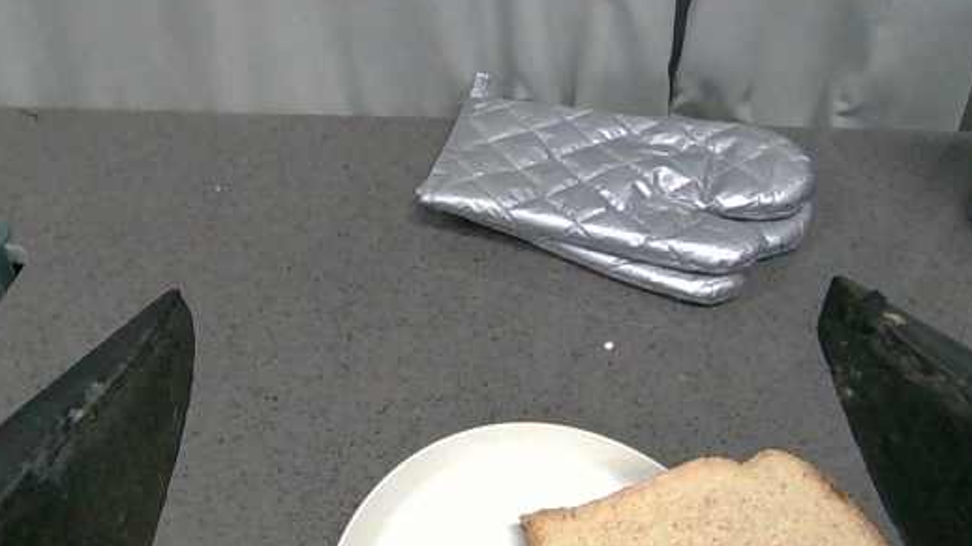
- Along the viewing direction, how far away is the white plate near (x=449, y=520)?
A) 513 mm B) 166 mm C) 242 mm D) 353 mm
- D
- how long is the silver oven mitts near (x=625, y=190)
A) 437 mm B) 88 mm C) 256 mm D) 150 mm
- C
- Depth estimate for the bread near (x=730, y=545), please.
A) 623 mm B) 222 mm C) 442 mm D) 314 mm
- D
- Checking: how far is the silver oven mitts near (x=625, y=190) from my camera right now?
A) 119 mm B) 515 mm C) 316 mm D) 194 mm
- B
